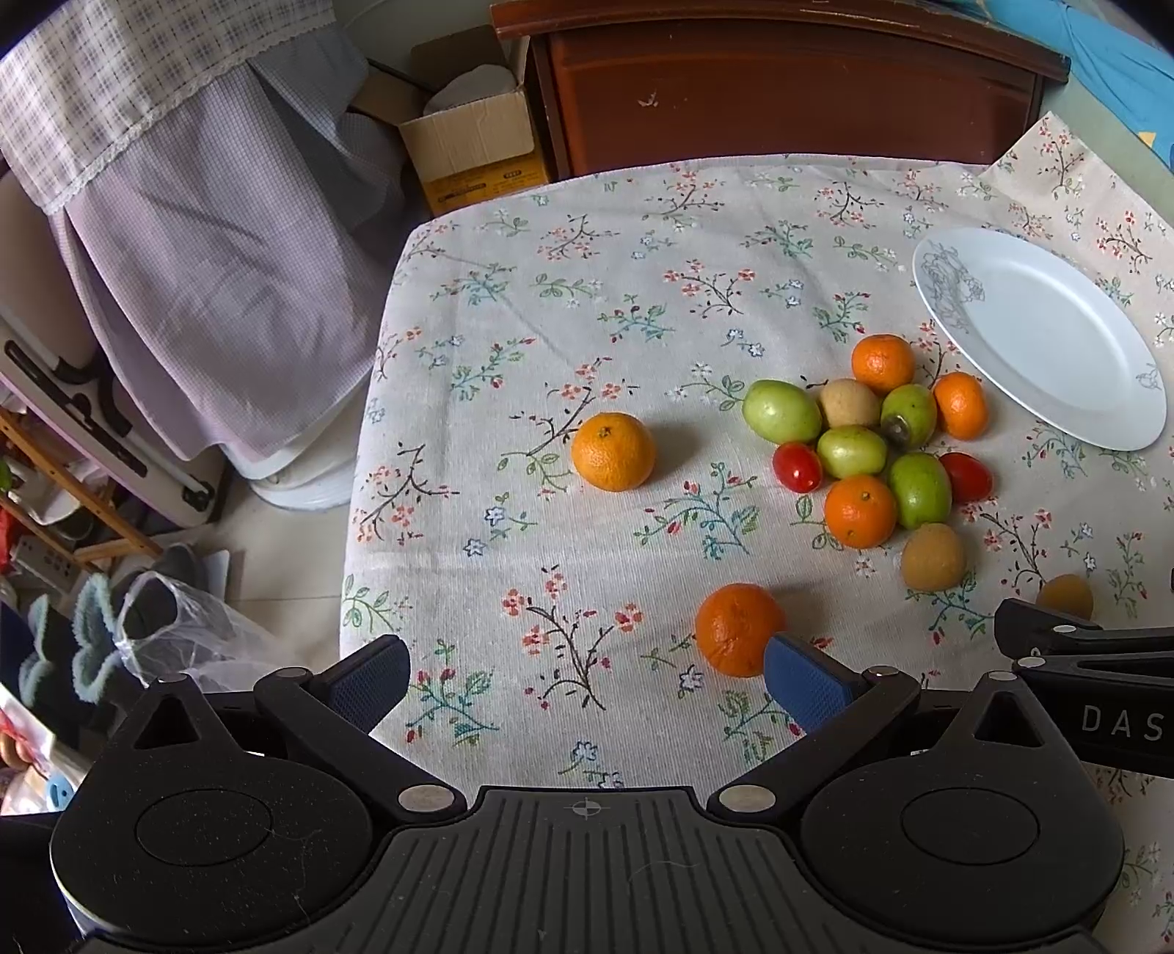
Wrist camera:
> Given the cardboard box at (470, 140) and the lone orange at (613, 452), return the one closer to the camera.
The lone orange.
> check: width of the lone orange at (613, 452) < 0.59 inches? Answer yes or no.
No.
